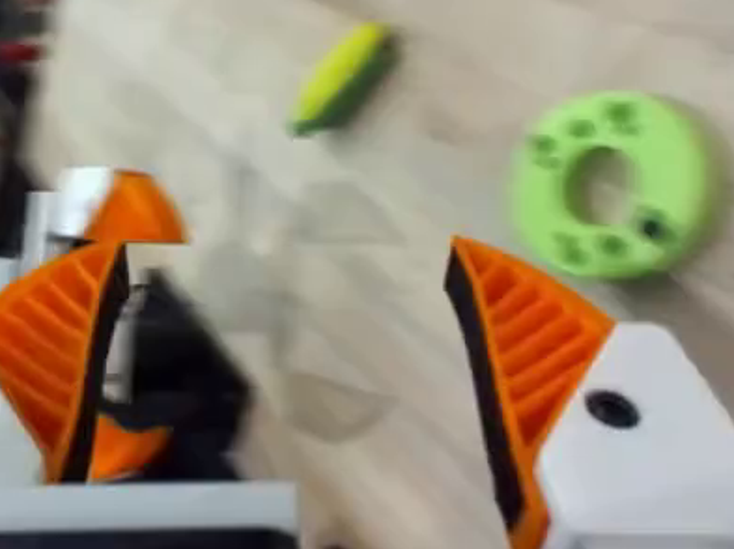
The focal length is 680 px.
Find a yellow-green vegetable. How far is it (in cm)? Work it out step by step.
Location: (342, 77)
Endpoints: (301, 136), (386, 24)
Size in pixels = √((386 − 301)² + (136 − 24)²) = 141 px
True size ≈ 9.2 cm
Depth = focal length × true size / size in pixels = 680 × 9.2 / 141 = 44.4 cm
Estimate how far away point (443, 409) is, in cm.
40.7
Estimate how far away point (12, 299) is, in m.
0.150
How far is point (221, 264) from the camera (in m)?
0.599
